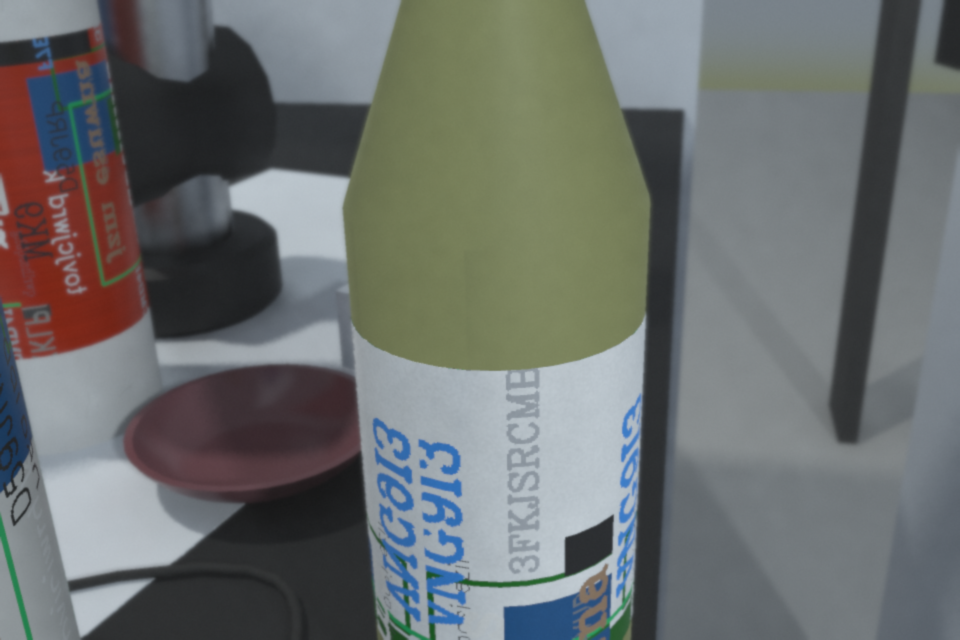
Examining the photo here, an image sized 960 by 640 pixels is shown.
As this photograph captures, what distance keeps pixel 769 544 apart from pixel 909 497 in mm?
539

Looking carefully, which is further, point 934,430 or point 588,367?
point 934,430

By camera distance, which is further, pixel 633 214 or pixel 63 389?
pixel 63 389

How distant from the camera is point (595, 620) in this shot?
0.695 feet

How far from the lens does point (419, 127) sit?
0.174 metres

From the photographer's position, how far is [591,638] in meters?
0.213

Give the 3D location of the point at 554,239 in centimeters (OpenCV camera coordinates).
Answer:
(1.3, -1.4, 17.3)

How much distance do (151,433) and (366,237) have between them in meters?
0.215

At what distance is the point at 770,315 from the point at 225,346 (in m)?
1.963

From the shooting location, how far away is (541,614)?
20.4 centimetres

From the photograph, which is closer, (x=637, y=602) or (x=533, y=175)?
(x=533, y=175)

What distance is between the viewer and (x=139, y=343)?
0.394 m

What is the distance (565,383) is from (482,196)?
38mm

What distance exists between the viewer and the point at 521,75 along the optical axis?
17.0 cm

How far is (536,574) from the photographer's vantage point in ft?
0.655

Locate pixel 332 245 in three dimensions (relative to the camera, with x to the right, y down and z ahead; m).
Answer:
(-0.086, -0.043, 0.588)

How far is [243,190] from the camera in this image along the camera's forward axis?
69.6 cm

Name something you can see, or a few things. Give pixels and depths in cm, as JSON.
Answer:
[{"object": "bowl", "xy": [248, 433], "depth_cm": 38.3}]
